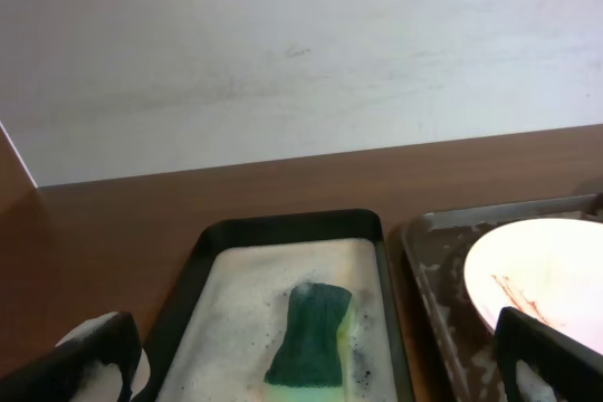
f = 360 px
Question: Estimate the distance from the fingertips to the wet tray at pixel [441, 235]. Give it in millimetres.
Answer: about 323 millimetres

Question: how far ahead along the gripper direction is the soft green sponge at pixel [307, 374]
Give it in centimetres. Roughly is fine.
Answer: about 9 centimetres

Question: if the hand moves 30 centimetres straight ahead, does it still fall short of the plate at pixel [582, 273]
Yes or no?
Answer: no

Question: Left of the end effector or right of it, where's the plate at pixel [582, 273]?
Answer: right

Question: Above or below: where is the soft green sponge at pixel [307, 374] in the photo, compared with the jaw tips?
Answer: below

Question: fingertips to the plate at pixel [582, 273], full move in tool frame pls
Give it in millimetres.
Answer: right 232 millimetres, down 123 millimetres and forward 186 millimetres

